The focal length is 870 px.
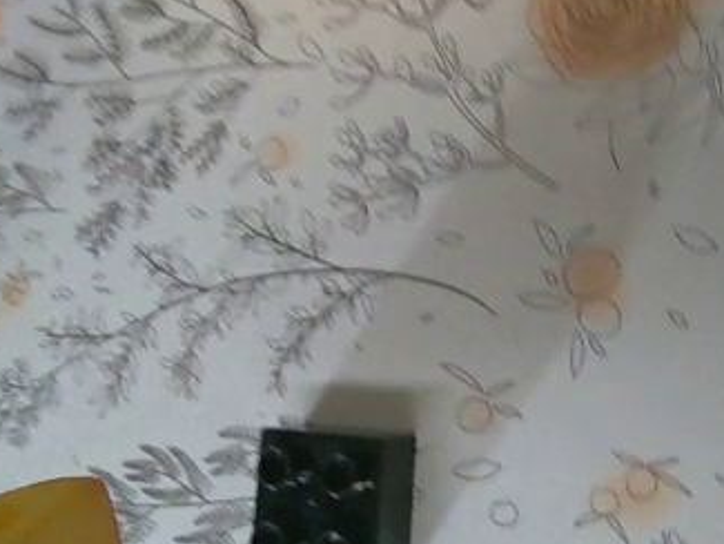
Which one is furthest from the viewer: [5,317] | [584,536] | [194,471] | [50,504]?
[5,317]

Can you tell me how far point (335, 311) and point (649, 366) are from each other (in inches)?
3.12

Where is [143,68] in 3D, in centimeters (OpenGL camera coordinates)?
(-6.6, 6.2, -26.4)

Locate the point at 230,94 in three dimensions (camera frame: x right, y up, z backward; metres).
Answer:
(-0.037, 0.051, -0.249)

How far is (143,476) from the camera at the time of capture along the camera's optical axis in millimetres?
246

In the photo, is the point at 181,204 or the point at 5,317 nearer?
the point at 181,204

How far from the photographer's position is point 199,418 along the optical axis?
0.240m

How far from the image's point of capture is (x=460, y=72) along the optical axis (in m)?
0.217

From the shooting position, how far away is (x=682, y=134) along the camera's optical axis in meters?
0.190

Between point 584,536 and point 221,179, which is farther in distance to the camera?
point 221,179

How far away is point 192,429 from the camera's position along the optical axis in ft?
0.789

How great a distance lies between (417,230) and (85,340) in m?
0.107

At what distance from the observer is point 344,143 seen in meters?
0.230

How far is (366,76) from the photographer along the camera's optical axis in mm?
229

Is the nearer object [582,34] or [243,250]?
[582,34]

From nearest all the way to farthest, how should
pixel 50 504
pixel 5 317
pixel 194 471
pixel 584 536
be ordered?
1. pixel 50 504
2. pixel 584 536
3. pixel 194 471
4. pixel 5 317

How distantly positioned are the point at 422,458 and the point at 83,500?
0.418ft

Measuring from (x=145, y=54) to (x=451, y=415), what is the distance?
0.144 m

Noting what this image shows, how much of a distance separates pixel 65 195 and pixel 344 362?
10.9 centimetres

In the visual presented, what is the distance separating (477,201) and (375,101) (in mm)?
40

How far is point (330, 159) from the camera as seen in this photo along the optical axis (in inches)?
9.09

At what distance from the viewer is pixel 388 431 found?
0.209 meters

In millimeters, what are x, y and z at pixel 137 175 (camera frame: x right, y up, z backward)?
(-66, 29, -260)
